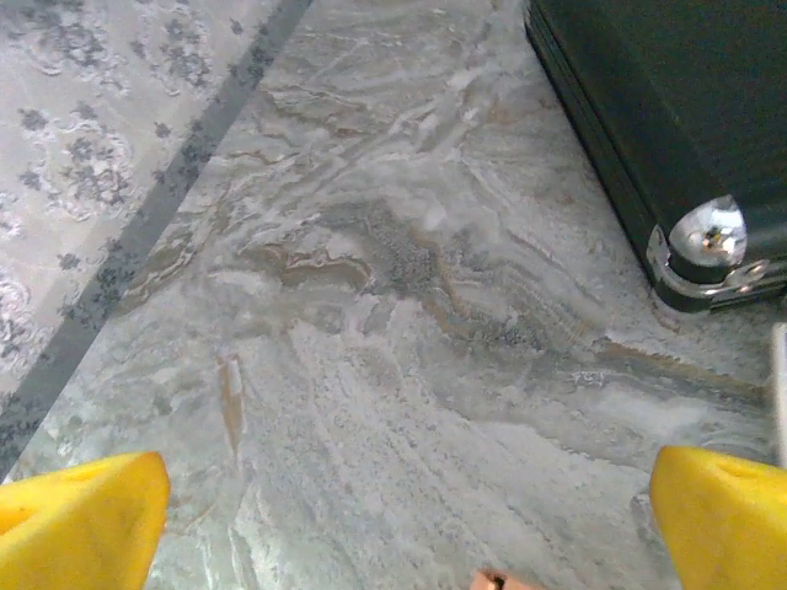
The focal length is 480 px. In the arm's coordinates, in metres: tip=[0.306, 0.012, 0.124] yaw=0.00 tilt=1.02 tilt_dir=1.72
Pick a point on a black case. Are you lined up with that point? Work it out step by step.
Black case: pixel (670, 86)
Going straight down, the gripper lands at: (477, 533)
Gap right in the picture ≈ 0.089 m
Gap up in the picture ≈ 0.133 m
Picture right, in the arm's axes = (cos(yaw), sin(yaw)) = (cos(0.00), sin(0.00)) = (1.000, 0.000)
Picture up, in the arm's axes = (-sin(yaw), cos(yaw)) = (0.000, 1.000)
Move = gap right × picture right + gap up × picture up = 0.089 × (1.000, 0.000) + 0.133 × (0.000, 1.000) = (0.089, 0.133) m
Target = tip + move = (0.306, 0.012) + (0.089, 0.133) = (0.395, 0.145) m
Length of the move = √(0.089² + 0.133²) = 0.160 m
Lined up (within 0.02 m)? 0.160 ≥ 0.02, so no
